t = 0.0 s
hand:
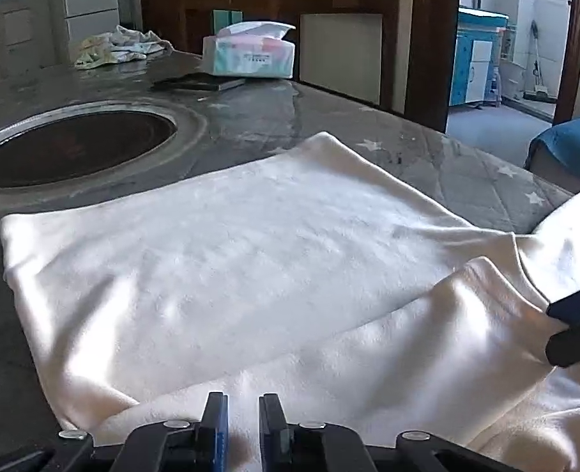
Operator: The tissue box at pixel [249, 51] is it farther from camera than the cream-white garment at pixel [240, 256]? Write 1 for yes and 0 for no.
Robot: 1
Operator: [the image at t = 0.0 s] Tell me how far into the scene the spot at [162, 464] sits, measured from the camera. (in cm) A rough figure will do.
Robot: 8 cm
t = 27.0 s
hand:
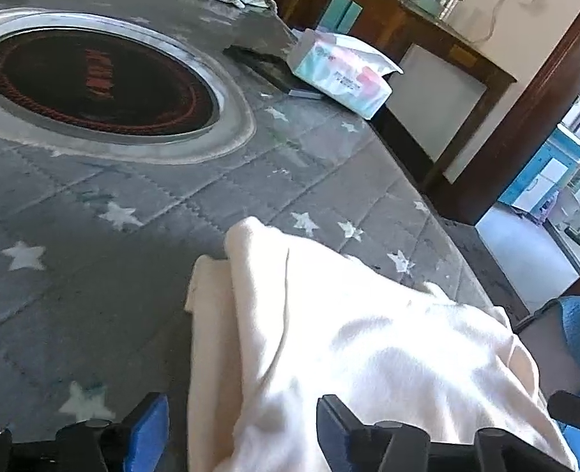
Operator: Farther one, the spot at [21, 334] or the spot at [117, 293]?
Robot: the spot at [117, 293]
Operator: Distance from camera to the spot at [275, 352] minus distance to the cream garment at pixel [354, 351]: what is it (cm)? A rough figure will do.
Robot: -4 cm
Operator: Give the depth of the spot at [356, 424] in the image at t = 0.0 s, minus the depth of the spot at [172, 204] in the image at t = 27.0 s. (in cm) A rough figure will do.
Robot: -13 cm
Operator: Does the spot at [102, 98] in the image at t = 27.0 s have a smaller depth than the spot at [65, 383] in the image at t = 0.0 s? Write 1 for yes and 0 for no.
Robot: 0
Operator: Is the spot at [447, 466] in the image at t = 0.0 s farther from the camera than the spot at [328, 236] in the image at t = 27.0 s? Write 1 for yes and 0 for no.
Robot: 0
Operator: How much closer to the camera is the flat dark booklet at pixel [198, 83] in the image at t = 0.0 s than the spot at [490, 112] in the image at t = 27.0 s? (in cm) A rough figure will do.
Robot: 143 cm
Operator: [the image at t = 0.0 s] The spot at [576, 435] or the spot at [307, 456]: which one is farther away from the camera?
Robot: the spot at [576, 435]
